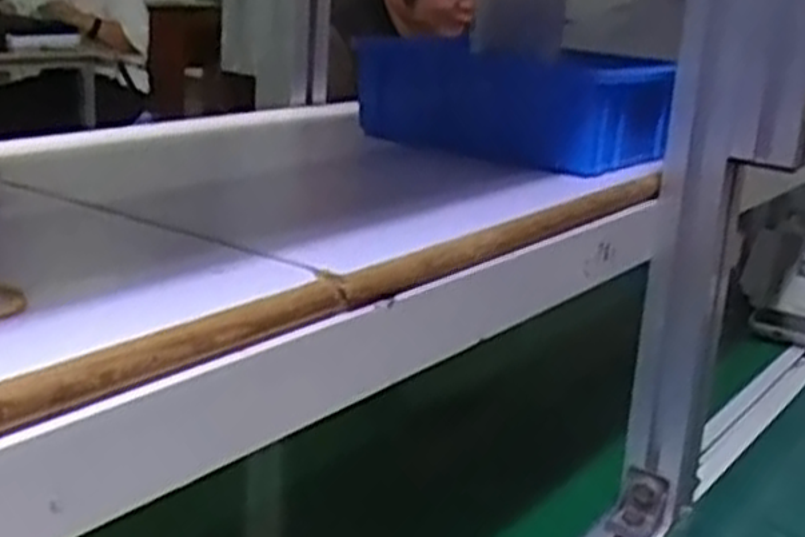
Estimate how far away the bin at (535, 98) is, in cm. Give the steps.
Endpoints: (357, 86), (668, 125)
True size: about 20.2 cm
Apparent size = sqrt((668 - 357)^2 + (125 - 86)^2) = 313 px
Focal length: about 1010 px
Depth = focal length * true size / apparent size = 1010 * 20.2 / 313 = 65.2 cm
